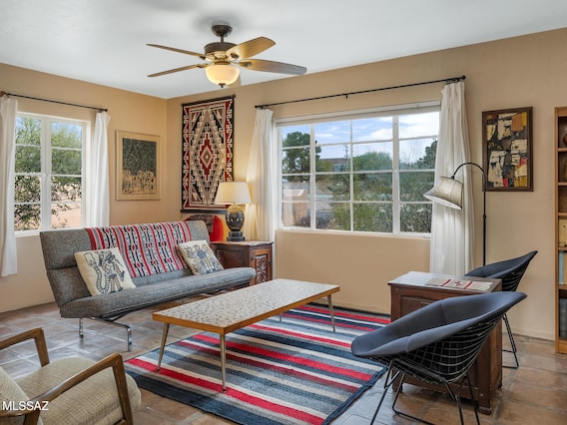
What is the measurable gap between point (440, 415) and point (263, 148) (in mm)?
3612

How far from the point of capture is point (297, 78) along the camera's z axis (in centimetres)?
515

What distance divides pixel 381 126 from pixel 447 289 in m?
2.54

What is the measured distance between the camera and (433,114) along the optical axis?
14.3 feet

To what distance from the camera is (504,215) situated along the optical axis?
393 centimetres

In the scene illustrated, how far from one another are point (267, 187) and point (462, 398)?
3.29m

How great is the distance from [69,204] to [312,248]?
2978 mm

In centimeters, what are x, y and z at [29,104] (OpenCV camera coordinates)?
(-279, -119, 483)

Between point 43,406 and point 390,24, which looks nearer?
point 43,406

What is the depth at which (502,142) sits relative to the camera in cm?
391

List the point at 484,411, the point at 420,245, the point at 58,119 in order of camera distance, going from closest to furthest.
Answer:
the point at 484,411 → the point at 420,245 → the point at 58,119

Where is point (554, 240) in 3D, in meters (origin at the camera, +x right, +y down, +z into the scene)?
(2.21, 0.23, 3.59)

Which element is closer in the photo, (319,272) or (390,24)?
(390,24)

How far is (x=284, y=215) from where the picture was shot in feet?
17.6

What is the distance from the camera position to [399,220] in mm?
4557

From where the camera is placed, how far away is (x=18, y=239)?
477cm

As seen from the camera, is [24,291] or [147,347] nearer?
[147,347]

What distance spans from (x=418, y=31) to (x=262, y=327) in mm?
2936

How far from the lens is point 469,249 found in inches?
156

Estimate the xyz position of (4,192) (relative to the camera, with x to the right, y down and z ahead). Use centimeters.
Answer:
(-286, -21, 451)

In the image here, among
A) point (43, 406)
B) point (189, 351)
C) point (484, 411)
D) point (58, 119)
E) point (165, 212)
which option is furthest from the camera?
point (165, 212)

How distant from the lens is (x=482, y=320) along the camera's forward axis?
1827 millimetres

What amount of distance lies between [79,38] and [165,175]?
270 centimetres
